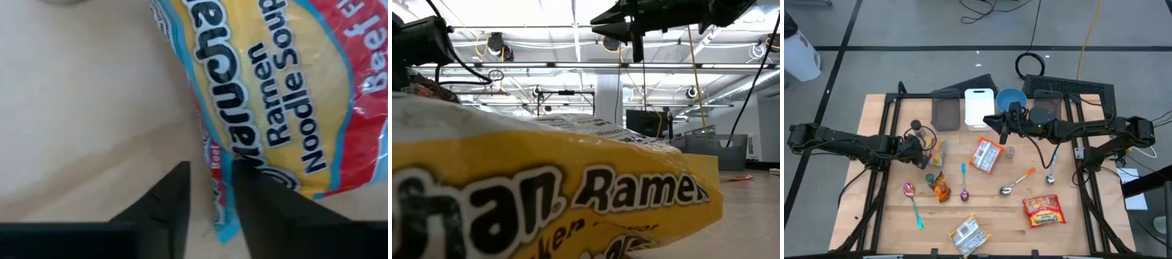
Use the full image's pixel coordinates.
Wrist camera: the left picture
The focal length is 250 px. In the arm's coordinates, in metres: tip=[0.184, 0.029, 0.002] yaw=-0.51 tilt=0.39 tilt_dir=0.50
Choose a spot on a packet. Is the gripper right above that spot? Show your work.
Packet: at (298, 77)
Going straight down, the gripper lands at: (209, 168)
Error right in the image ≈ 0.022 m
Error up in the image ≈ 0.036 m
Image right, in the arm's axes = (cos(yaw), sin(yaw)) = (cos(-0.51), sin(-0.51)) = (0.873, -0.488)
Image up, in the arm's axes = (-sin(yaw), cos(yaw)) = (0.488, 0.873)
Move = error right × image right + error up × image up = 0.022 × (0.873, -0.488) + 0.036 × (0.488, 0.873) = (0.037, 0.021) m
New position = tip + move = (0.184, 0.029) + (0.037, 0.021) = (0.221, 0.050) m
Distance to move = √(0.037² + 0.021²) = 0.043 m
Lined up (within 0.02 m)? 0.043 ≥ 0.02, so no
